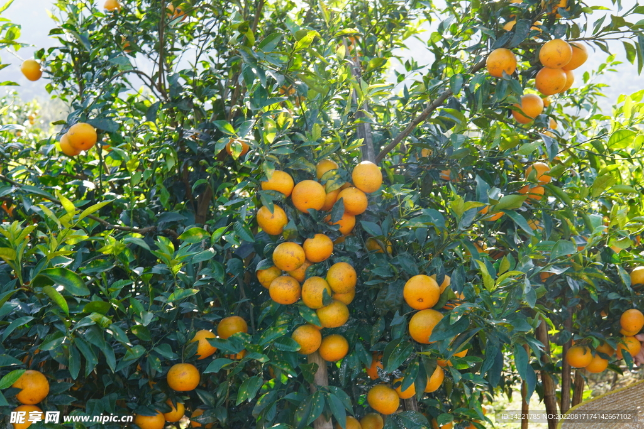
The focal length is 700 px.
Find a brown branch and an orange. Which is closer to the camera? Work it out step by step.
Brown branch: pixel (423, 115), depth: about 146.5 cm
Orange: pixel (421, 292), depth: about 123.5 cm
Comparison: 123.5 < 146.5
Answer: orange
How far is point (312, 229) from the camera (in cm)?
136.1
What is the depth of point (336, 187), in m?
1.327
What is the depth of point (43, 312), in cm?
130.9
